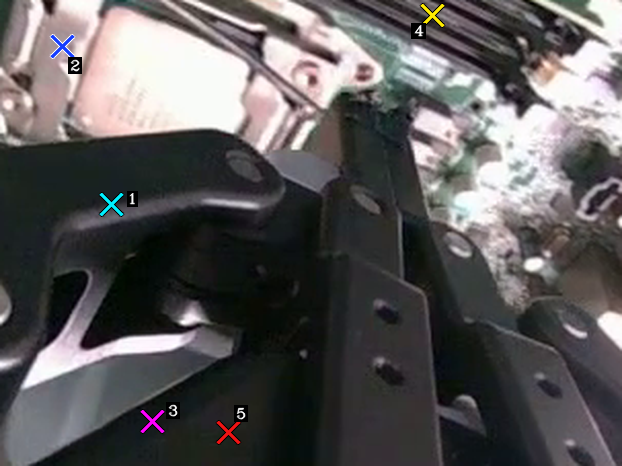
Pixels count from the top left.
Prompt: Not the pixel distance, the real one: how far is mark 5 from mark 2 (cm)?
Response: 15.9 cm

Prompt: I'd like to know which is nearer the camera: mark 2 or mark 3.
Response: Mark 3

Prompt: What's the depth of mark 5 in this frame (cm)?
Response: 7.6 cm

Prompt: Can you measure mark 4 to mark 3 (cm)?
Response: 15.3 cm

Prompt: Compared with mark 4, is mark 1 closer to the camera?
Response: Yes

